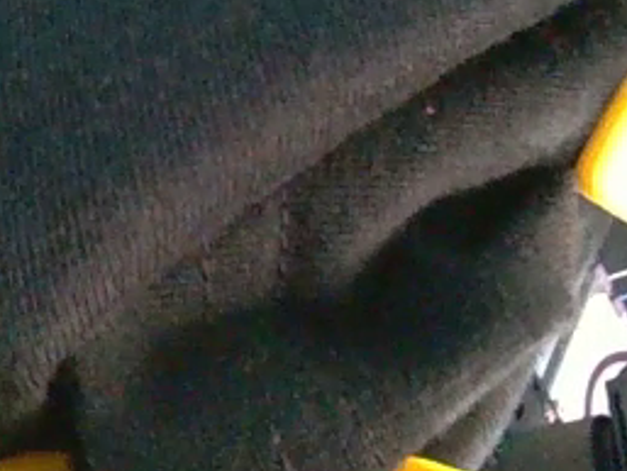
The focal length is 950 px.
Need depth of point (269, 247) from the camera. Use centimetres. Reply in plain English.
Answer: In this image, the depth of point (269, 247) is roughly 8.5 centimetres.
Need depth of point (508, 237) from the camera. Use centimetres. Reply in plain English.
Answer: In this image, the depth of point (508, 237) is roughly 9.4 centimetres.
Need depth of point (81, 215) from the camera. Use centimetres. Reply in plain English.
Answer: In this image, the depth of point (81, 215) is roughly 7.5 centimetres.
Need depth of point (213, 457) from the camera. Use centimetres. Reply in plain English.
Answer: In this image, the depth of point (213, 457) is roughly 8.1 centimetres.
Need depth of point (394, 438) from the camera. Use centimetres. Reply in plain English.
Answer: In this image, the depth of point (394, 438) is roughly 8.4 centimetres.
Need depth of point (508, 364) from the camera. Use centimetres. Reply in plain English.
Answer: In this image, the depth of point (508, 364) is roughly 9.3 centimetres.
